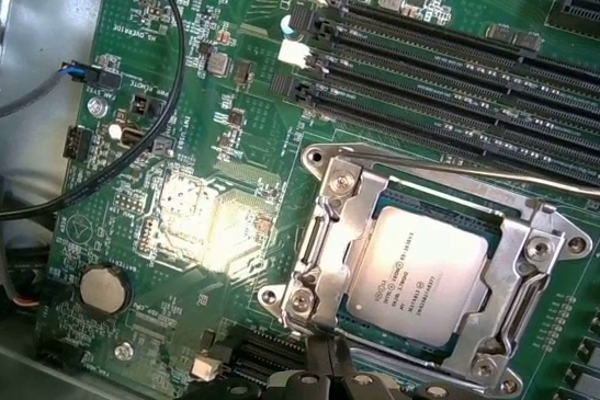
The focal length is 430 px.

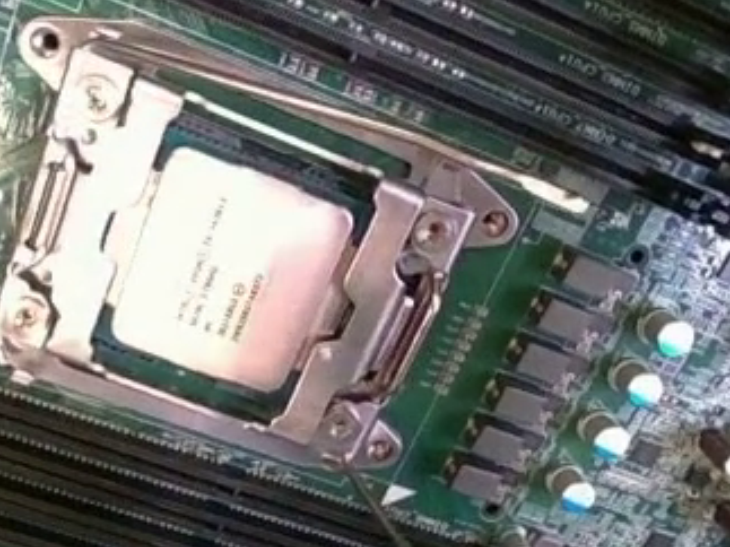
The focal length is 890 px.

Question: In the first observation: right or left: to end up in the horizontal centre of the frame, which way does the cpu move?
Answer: Left

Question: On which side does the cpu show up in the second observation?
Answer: Left

